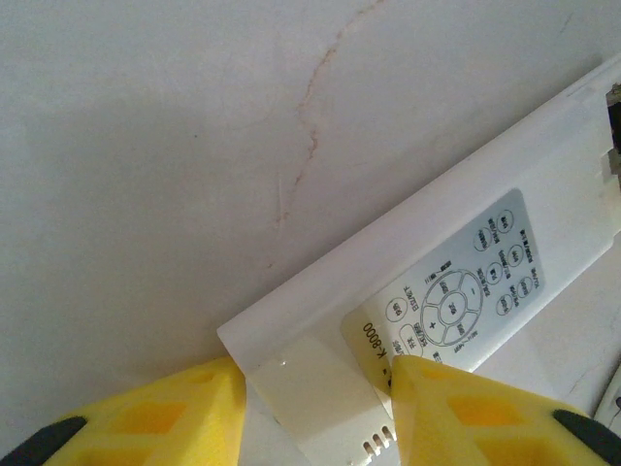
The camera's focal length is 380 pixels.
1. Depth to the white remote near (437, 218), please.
9.2 cm
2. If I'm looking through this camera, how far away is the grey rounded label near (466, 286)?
9.7 cm
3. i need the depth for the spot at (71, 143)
7.2 cm
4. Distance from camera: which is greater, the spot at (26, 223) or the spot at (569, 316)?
the spot at (569, 316)
